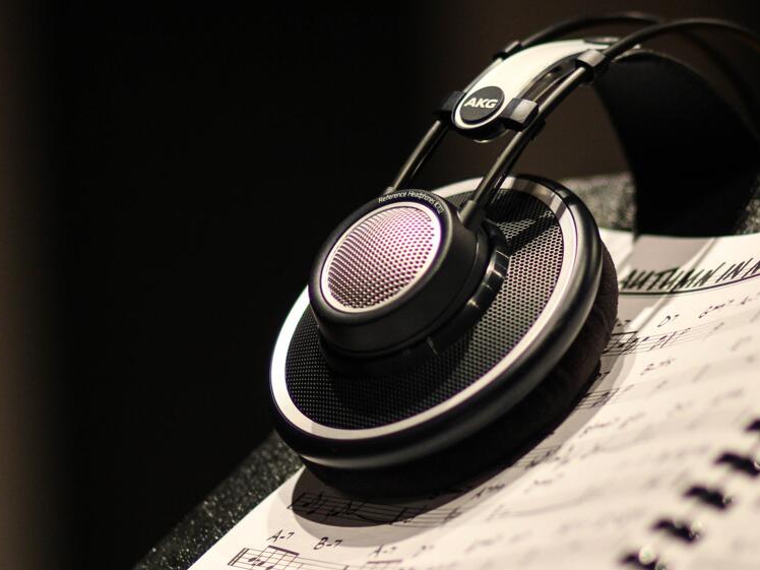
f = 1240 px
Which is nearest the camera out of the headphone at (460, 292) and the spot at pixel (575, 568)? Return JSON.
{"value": "spot at pixel (575, 568)"}
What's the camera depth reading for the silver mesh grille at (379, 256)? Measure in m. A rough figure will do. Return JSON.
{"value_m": 0.37}
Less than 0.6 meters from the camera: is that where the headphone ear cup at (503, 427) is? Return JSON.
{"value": true}
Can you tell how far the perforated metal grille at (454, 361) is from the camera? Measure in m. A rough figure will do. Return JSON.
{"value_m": 0.36}
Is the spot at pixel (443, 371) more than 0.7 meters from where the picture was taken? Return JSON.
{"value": false}
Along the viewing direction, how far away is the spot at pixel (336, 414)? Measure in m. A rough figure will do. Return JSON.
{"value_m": 0.37}
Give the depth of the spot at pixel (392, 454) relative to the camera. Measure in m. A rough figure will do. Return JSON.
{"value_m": 0.36}
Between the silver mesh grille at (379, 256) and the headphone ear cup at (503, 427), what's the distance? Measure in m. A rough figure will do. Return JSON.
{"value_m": 0.06}
